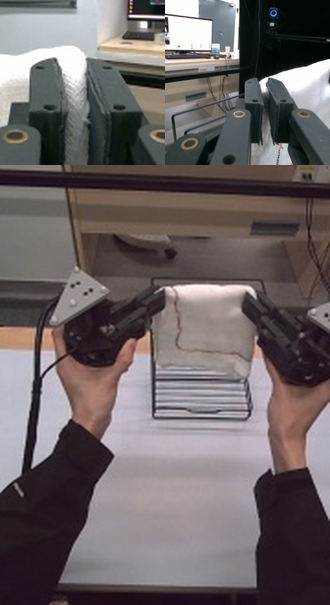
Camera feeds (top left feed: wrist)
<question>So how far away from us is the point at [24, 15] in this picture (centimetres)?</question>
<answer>Depth: 157.4 centimetres.</answer>
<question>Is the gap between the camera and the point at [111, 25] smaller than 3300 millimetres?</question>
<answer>yes</answer>
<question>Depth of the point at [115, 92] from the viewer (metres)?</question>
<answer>It's 0.090 metres away.</answer>
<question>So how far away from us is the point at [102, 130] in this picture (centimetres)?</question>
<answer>Maybe 8.3 centimetres.</answer>
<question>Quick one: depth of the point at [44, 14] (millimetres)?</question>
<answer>About 1523 millimetres.</answer>
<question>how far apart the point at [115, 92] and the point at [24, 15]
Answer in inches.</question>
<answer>About 61.1 inches apart.</answer>
